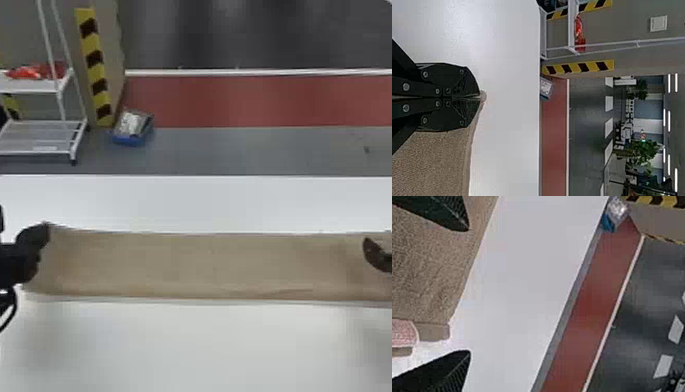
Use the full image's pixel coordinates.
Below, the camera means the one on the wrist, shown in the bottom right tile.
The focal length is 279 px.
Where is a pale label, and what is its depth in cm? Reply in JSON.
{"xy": [400, 333], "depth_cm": 20.8}
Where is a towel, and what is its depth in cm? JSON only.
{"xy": [415, 258], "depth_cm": 21.6}
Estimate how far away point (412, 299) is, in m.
0.224
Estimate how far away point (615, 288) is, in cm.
276.9
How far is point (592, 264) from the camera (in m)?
2.202
